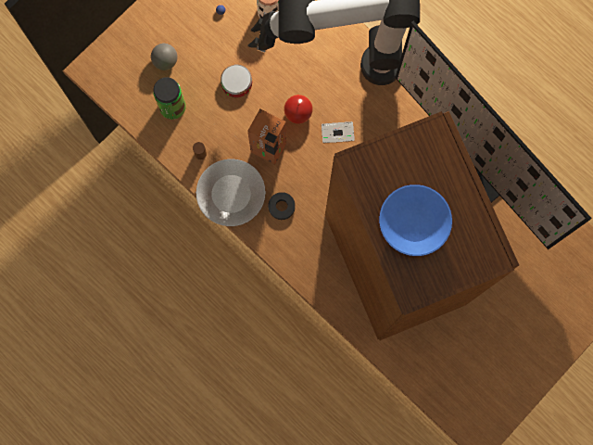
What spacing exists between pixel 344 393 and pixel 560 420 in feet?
2.43

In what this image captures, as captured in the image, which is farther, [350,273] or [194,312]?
[194,312]

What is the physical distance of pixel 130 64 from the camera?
9.153 ft

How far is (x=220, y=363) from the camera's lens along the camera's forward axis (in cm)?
350.9

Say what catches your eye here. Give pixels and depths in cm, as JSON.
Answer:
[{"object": "card", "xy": [337, 132], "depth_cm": 275.3}, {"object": "can", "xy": [236, 81], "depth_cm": 274.5}]

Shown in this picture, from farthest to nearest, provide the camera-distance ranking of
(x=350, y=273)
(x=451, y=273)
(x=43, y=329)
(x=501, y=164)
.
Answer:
(x=43, y=329), (x=350, y=273), (x=501, y=164), (x=451, y=273)

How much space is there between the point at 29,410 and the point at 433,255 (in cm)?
191.6

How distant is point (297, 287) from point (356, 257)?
11.86 inches

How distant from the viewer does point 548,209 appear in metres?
2.39

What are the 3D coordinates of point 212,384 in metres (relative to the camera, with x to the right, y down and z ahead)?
(-0.287, 0.554, 3.495)

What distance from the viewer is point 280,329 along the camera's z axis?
353.4 cm

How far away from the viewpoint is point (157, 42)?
2.80 metres

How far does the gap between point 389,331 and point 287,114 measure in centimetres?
66.8

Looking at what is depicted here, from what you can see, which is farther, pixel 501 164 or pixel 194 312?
pixel 194 312

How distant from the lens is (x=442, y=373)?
2.62 m

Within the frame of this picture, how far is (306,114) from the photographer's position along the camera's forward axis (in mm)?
2701

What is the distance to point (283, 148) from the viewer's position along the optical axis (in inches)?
107.59

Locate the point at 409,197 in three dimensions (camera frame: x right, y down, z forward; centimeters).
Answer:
(23.2, -5.1, 210.2)
